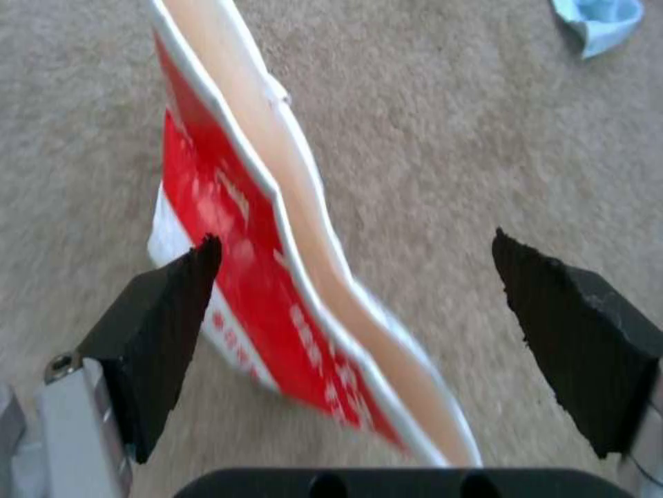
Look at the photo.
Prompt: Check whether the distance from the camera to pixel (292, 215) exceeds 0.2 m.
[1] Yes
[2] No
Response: 2

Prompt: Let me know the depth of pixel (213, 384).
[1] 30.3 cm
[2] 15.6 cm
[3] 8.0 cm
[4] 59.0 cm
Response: 2

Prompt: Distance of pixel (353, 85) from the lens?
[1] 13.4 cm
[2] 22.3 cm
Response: 2

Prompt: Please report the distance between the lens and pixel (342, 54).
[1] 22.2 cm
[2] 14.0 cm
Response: 1

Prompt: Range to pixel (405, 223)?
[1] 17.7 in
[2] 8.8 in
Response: 2

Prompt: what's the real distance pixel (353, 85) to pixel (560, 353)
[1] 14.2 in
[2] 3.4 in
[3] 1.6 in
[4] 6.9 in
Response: 4

